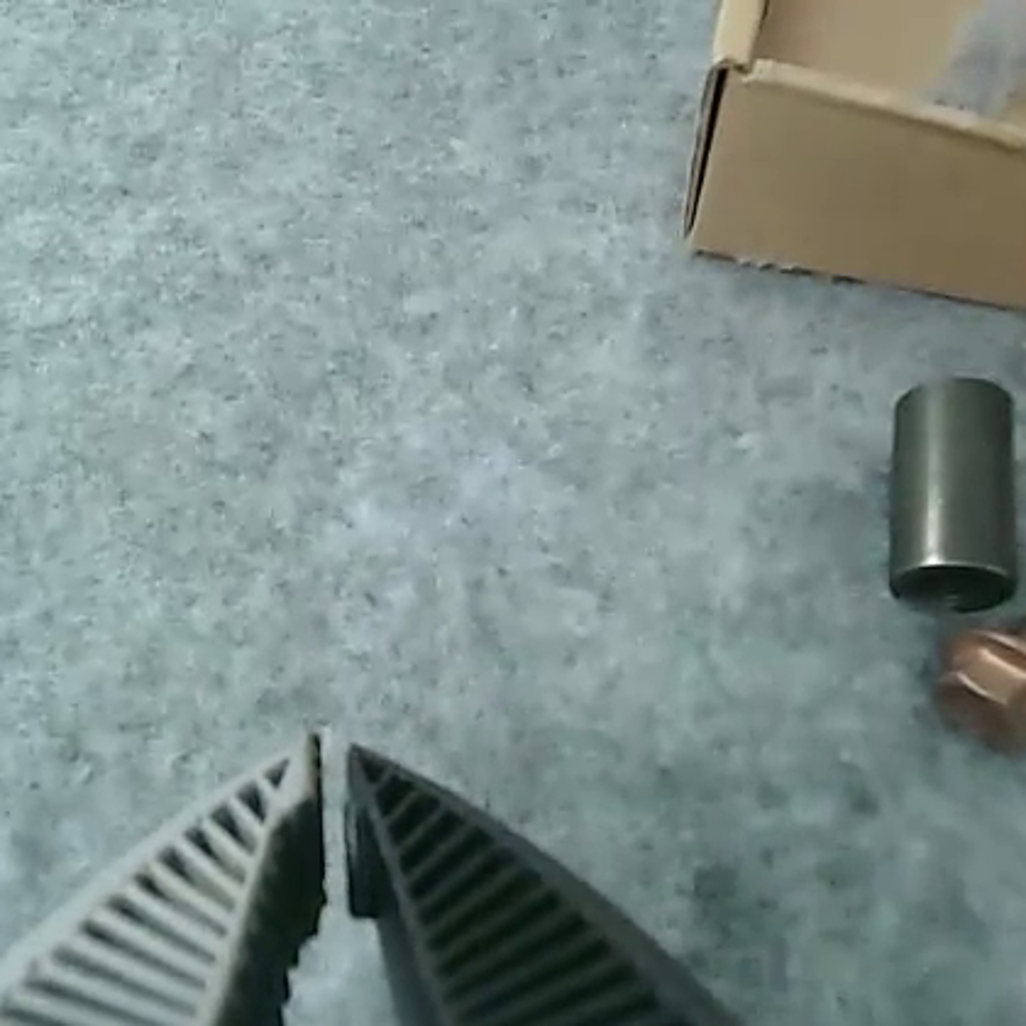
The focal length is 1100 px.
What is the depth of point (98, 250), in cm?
22.3
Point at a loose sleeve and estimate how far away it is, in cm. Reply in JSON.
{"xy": [951, 487], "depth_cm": 16.7}
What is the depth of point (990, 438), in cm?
17.0
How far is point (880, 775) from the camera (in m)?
0.172
